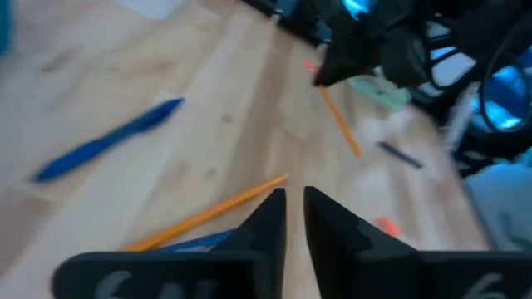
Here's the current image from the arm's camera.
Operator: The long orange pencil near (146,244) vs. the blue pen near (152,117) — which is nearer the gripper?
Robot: the long orange pencil
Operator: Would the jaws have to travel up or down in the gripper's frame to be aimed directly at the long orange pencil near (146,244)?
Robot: down
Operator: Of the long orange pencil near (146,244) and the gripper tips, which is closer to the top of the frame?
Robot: the gripper tips
